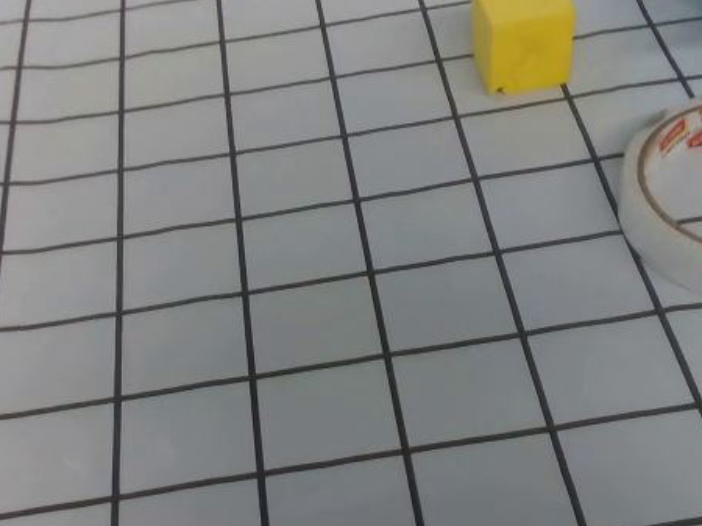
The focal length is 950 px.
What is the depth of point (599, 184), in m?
0.39
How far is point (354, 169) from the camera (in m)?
0.41
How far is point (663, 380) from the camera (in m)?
0.33
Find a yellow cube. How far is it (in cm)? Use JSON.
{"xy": [523, 33], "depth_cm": 41.1}
